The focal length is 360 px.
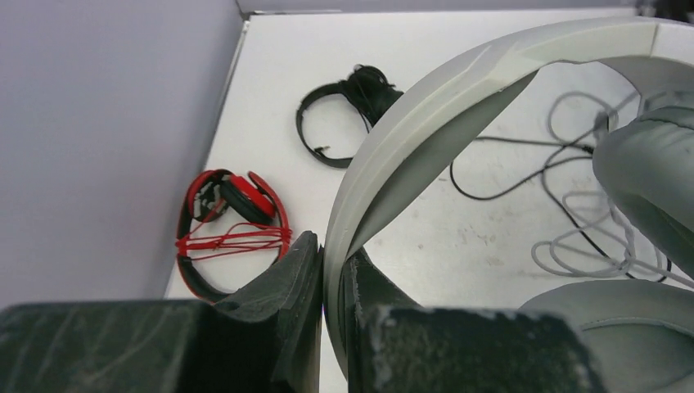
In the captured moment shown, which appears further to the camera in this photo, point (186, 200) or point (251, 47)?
point (251, 47)

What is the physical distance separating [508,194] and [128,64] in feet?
1.82

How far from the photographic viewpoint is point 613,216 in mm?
483

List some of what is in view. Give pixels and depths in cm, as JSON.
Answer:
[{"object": "small black headset", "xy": [371, 86], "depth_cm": 54.3}, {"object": "red-and-black headset", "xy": [232, 205], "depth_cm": 48.4}]

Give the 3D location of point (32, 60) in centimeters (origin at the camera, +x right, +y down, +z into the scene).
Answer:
(-31.1, -14.0, 34.8)

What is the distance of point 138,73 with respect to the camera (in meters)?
0.48

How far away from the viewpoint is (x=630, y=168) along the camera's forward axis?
0.12 meters

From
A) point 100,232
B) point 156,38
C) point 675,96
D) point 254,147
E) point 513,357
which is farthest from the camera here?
point 254,147

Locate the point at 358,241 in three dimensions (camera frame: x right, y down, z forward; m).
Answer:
(0.004, 0.013, 0.109)

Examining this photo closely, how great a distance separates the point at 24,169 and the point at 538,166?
0.63 m

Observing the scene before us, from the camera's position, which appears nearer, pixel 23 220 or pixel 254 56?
pixel 23 220

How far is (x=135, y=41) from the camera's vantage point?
0.47 m

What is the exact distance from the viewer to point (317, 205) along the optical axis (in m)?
0.55

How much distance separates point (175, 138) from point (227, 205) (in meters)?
0.15

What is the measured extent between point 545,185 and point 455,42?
12.00 inches

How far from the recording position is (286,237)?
20.21 inches

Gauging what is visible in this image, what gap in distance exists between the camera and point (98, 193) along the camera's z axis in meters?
0.44

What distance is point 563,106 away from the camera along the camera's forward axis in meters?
0.56
